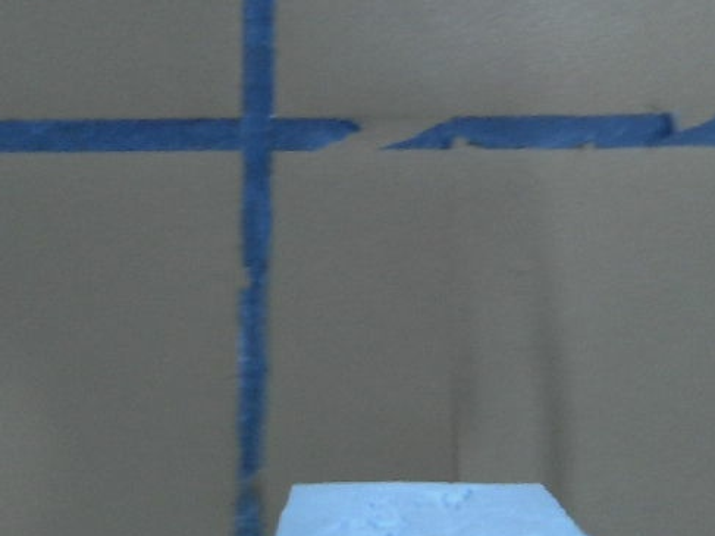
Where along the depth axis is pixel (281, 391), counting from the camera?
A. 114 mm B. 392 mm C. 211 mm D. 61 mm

C

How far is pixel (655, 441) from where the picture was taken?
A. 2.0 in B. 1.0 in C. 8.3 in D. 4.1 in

C

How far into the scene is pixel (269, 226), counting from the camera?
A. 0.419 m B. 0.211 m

B

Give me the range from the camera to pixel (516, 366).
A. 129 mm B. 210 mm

B

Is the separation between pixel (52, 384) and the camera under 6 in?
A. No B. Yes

A

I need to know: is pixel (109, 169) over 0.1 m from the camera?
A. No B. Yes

B

